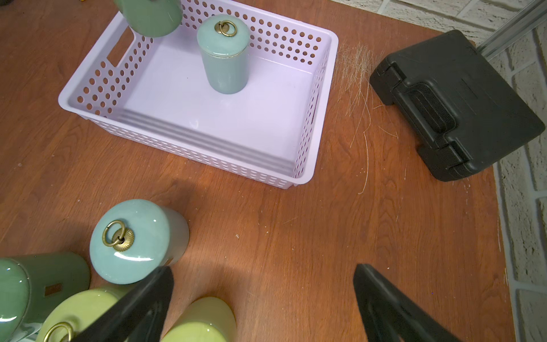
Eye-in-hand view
Query: If you read the photo like a line of English text, does the black case at <471, 120> come before or after the middle?
A. after
B. before
Result: A
Query: Coming at the teal tea canister at <40, 279> from the side nearest the gripper: is that from the left or right in the image?
A. left
B. right
Result: B
